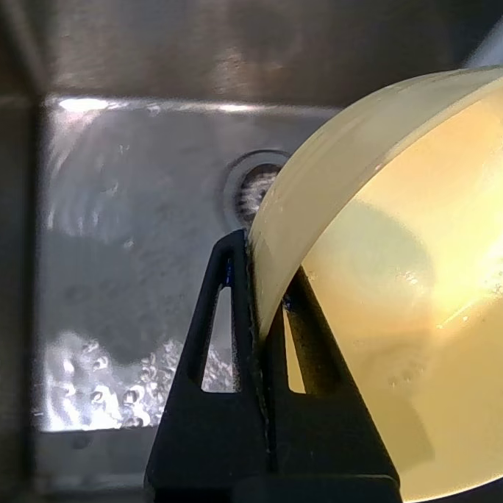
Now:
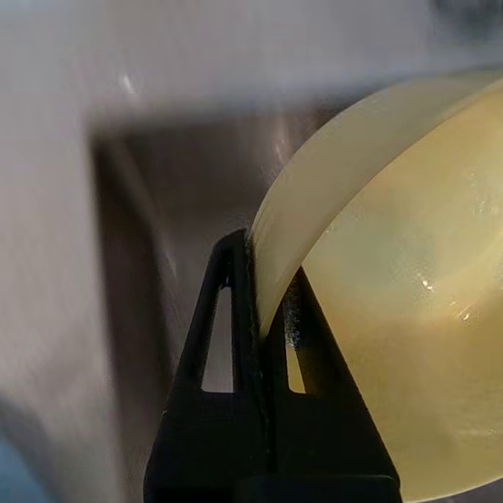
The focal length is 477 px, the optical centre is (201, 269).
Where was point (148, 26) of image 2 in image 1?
out of view
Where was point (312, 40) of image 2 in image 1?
out of view
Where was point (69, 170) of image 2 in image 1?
out of view
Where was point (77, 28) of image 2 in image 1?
out of view
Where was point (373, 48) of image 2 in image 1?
out of view
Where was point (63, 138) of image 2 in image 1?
out of view
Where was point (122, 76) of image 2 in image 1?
out of view
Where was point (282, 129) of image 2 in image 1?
out of view
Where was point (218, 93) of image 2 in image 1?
out of view
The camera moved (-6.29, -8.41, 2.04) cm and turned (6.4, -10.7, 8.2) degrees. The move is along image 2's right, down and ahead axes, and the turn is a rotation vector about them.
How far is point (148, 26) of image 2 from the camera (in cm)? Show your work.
Match in image 1: out of view, so can't triangulate
Depth by eye ≈ 30.8 cm
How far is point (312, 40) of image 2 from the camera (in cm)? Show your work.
Match in image 1: out of view, so can't triangulate
Depth by eye ≈ 30.2 cm
